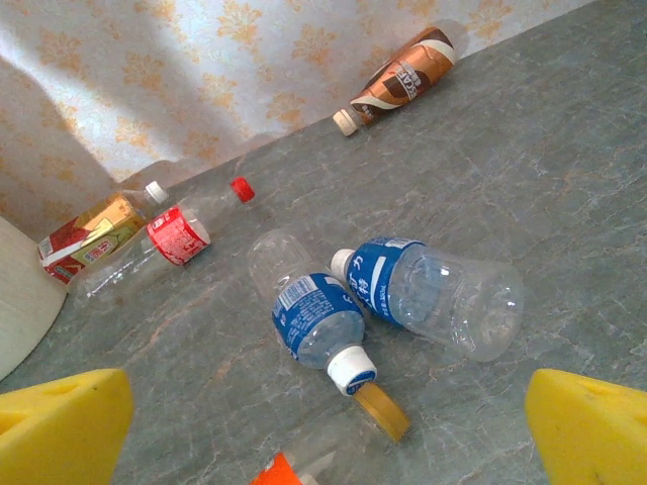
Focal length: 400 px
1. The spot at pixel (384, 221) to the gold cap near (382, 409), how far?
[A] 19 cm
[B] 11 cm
A
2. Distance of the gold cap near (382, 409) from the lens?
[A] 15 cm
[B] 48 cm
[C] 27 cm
C
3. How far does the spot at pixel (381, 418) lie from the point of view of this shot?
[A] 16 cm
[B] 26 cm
B
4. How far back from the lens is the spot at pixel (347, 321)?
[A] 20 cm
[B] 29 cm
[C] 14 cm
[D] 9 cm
B
